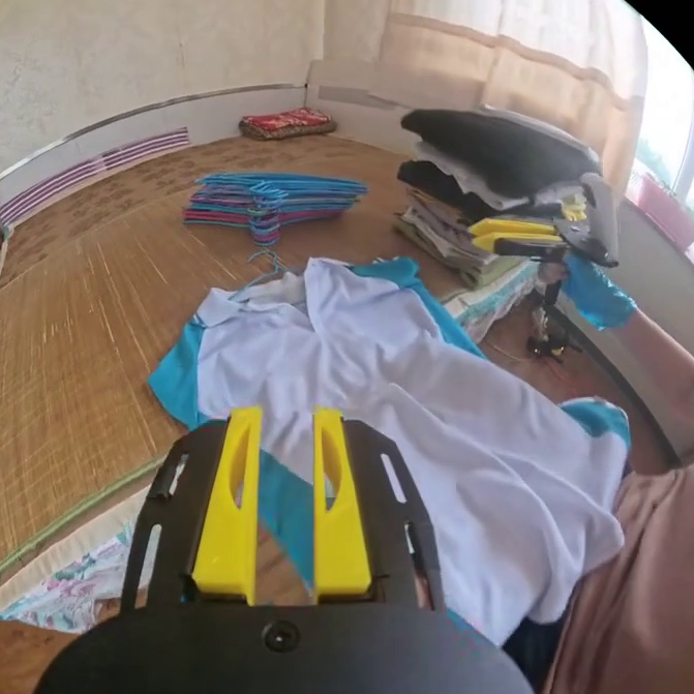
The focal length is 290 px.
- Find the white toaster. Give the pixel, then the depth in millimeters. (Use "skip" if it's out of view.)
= skip
